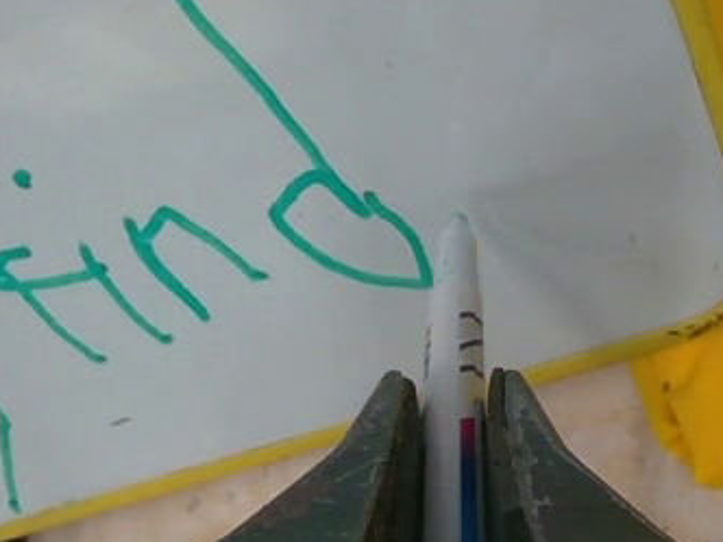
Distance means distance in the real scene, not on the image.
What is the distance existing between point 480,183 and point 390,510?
122mm

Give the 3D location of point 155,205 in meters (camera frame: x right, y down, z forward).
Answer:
(-0.045, -0.015, 0.218)

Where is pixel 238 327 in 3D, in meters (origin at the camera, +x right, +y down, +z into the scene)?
(-0.029, 0.014, 0.237)

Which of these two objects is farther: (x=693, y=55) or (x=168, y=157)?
(x=168, y=157)

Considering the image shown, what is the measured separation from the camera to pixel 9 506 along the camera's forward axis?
0.950 feet

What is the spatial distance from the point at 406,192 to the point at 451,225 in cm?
1.5

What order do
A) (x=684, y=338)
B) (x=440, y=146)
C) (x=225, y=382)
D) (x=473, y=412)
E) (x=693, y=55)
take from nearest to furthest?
(x=473, y=412), (x=693, y=55), (x=440, y=146), (x=684, y=338), (x=225, y=382)

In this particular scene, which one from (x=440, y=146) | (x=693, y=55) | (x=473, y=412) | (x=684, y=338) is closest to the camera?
(x=473, y=412)

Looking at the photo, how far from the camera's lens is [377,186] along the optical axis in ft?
0.681

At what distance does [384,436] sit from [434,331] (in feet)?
0.158

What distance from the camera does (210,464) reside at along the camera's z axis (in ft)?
0.881

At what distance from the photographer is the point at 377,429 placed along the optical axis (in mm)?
111

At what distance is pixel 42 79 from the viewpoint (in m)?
0.203

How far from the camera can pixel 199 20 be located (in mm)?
191

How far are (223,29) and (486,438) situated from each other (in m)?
0.110

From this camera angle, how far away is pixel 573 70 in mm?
185

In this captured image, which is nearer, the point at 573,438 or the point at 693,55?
the point at 693,55

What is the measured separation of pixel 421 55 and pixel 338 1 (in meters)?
0.019

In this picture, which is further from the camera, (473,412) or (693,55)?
(693,55)

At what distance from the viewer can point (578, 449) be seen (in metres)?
0.252

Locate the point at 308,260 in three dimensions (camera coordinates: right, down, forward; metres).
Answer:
(-0.012, -0.003, 0.222)

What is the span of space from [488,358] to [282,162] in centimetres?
7.1

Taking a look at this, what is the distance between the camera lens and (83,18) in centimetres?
19.4
